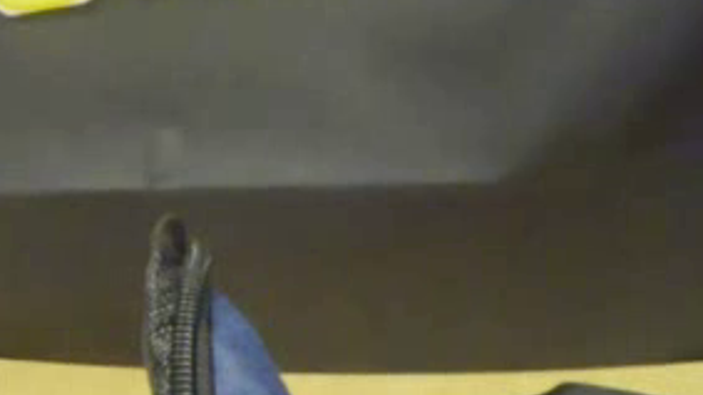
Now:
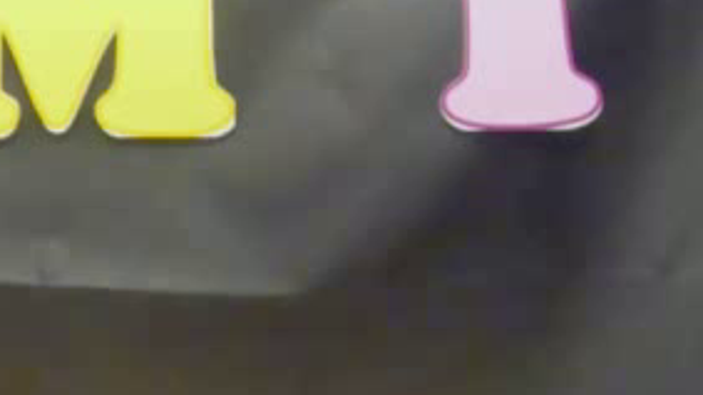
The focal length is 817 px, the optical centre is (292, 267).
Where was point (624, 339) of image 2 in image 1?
out of view
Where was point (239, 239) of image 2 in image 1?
[415, 105]
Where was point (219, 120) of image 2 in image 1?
out of view
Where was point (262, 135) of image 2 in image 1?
out of view
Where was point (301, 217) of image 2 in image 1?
[504, 69]
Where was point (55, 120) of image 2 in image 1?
out of view
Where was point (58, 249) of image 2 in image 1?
[176, 139]
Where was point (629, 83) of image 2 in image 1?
out of view
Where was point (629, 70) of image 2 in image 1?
out of view
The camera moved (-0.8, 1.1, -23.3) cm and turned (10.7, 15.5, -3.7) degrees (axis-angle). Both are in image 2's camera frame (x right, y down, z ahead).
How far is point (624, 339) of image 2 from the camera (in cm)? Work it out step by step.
Match in image 1: out of view, so can't triangulate
Estimated depth ≈ 81.0 cm
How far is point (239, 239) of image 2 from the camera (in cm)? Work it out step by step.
Match in image 1: (415, 105)
Lens distortion: too large to triangulate
Estimated depth ≈ 80.3 cm
